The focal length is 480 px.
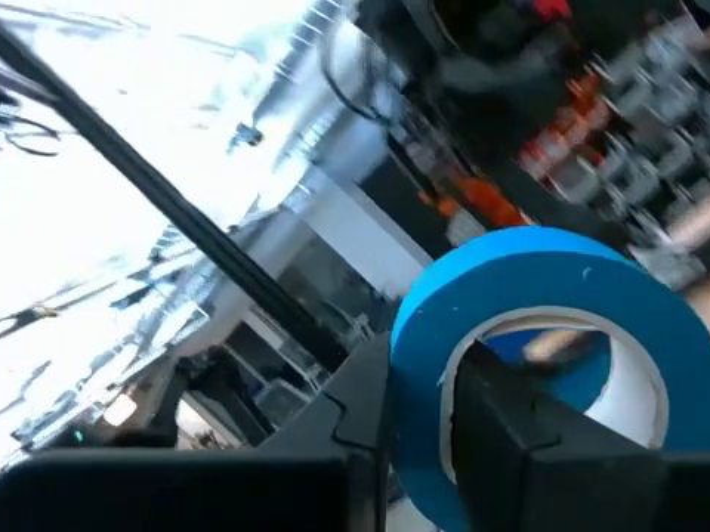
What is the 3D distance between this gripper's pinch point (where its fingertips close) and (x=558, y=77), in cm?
22.9

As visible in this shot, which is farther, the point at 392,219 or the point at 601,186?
the point at 392,219

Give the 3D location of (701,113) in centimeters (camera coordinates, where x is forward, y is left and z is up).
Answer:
(182.9, -136.0, 60.0)

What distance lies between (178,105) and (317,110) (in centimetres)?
160.2

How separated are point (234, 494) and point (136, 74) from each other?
3784mm

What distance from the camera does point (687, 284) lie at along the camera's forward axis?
0.561 metres

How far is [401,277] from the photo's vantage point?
5.172 m

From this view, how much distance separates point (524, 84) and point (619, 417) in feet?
0.730

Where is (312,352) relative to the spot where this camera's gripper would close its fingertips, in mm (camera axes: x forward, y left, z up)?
(604, 75, -110)

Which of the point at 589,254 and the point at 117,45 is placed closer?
the point at 589,254

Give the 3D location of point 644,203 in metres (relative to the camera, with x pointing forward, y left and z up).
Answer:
(1.972, -1.216, 0.264)

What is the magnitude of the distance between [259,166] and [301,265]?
3.800ft

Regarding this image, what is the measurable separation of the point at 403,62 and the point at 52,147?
3.305m

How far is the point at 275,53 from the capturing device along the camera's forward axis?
164.41 inches

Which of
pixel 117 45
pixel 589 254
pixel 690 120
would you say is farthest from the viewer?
pixel 117 45

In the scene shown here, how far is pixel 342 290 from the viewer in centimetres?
525.7

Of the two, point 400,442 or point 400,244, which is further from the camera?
point 400,244

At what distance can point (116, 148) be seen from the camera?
70.9 centimetres

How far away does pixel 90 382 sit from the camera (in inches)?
183.34

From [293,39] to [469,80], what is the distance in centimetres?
437.0

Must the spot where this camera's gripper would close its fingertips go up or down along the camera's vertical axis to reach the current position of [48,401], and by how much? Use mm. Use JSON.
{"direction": "down", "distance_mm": 1205}

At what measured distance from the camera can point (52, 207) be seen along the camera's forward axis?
325.0 centimetres

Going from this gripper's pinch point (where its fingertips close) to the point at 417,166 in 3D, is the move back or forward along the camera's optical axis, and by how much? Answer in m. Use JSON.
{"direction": "forward", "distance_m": 0.189}

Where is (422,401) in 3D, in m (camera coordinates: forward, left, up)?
(0.086, -0.012, -0.024)

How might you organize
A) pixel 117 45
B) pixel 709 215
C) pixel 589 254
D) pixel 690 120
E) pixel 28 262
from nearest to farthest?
pixel 589 254 → pixel 709 215 → pixel 690 120 → pixel 117 45 → pixel 28 262

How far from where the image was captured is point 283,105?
4.633 m

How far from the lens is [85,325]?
4380 millimetres
